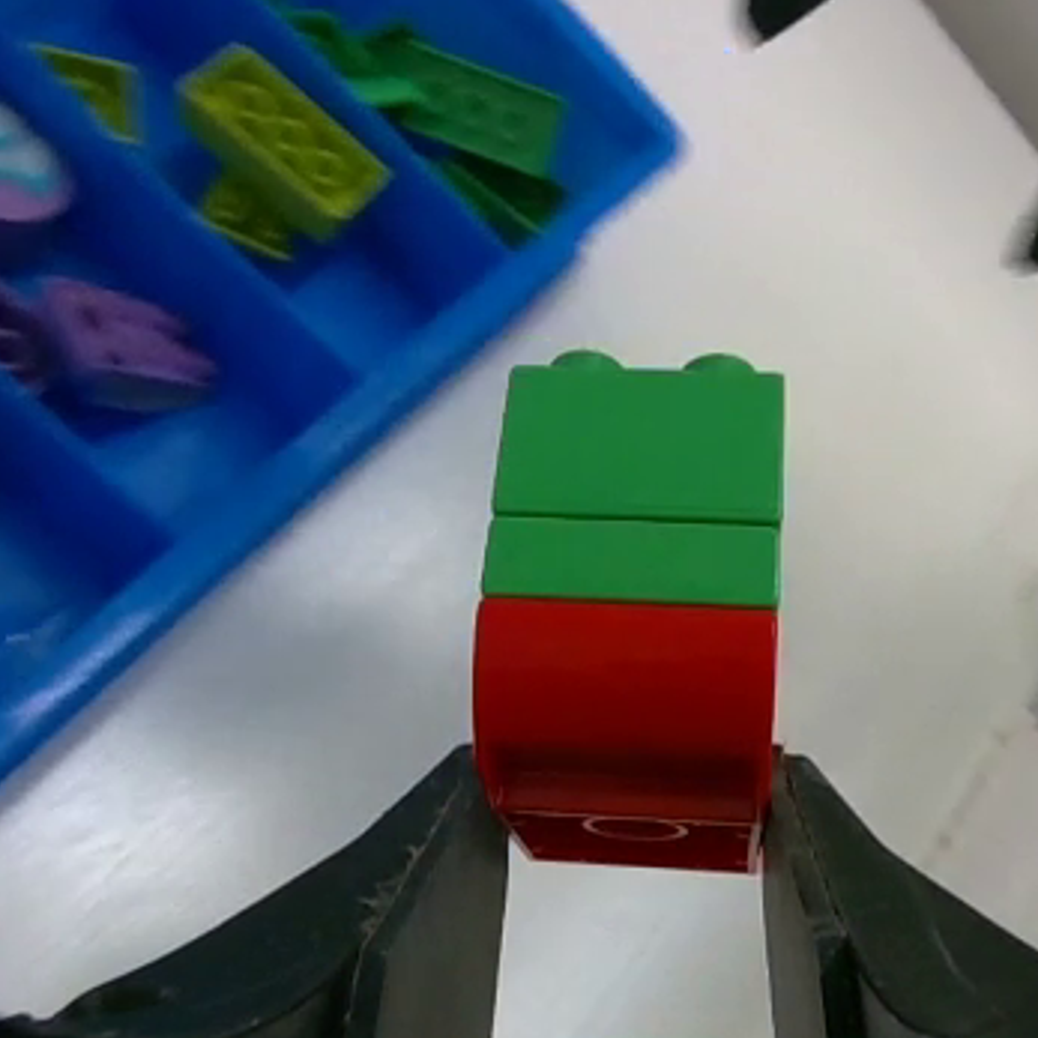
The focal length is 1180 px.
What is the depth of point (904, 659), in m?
0.550
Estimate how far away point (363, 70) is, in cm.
45.9
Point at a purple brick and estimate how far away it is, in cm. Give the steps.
Location: (127, 357)
Edge pixels: (52, 330), (211, 383)
Apparent span = √((211 − 52)² + (383 − 330)²) = 168 px
Actual span ≈ 5.4 cm
Distance = focal length × actual span ÷ apparent span = 1180 × 5.4 ÷ 168 = 37.9 cm
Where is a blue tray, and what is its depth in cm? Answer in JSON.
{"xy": [115, 521], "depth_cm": 33.9}
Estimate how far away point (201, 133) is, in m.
0.399
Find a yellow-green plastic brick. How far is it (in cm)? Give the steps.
Location: (246, 112)
Edge pixels: (197, 68), (357, 212)
Apparent span = √((357 − 197)² + (212 − 68)²) = 215 px
Actual span ≈ 6.9 cm
Distance = focal length × actual span ÷ apparent span = 1180 × 6.9 ÷ 215 = 37.9 cm
